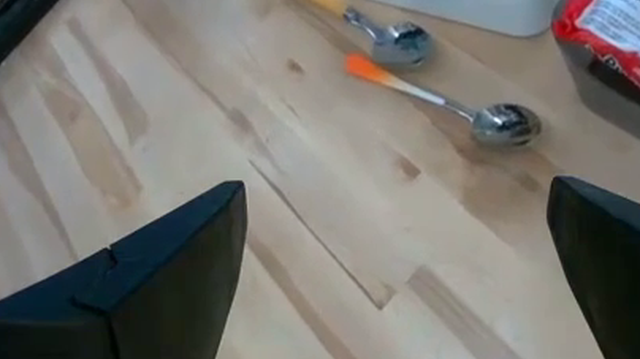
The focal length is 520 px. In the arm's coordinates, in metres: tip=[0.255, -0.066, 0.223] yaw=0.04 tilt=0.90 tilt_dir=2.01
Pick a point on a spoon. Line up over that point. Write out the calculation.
Spoon: pixel (506, 124)
Spot straight below the gripper: (556, 307)
Gap right in the picture ≈ -0.011 m
Gap up in the picture ≈ 0.109 m
Picture right, in the arm's axes = (cos(yaw), sin(yaw)) = (cos(0.04), sin(0.04)) = (0.999, 0.040)
Picture up, in the arm's axes = (-sin(yaw), cos(yaw)) = (-0.040, 0.999)
Move = gap right × picture right + gap up × picture up = -0.011 × (0.999, 0.040) + 0.109 × (-0.040, 0.999) = (-0.015, 0.108) m
New position = tip + move = (0.255, -0.066) + (-0.015, 0.108) = (0.240, 0.042) m
Length of the move = √((-0.015)² + 0.108²) = 0.109 m
Lined up already (within 0.02 m)? 0.109 ≥ 0.02, so no
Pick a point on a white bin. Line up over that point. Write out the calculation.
White bin: pixel (509, 10)
Spot straight below the gripper: (556, 307)
Gap right in the picture ≈ 0.004 m
Gap up in the picture ≈ 0.180 m
Picture right, in the arm's axes = (cos(yaw), sin(yaw)) = (cos(0.04), sin(0.04)) = (0.999, 0.040)
Picture up, in the arm's axes = (-sin(yaw), cos(yaw)) = (-0.040, 0.999)
Move = gap right × picture right + gap up × picture up = 0.004 × (0.999, 0.040) + 0.180 × (-0.040, 0.999) = (-0.003, 0.180) m
New position = tip + move = (0.255, -0.066) + (-0.003, 0.180) = (0.252, 0.114) m
Length of the move = √((-0.003)² + 0.180²) = 0.180 m
Lined up already (within 0.02 m)? 0.180 ≥ 0.02, so no
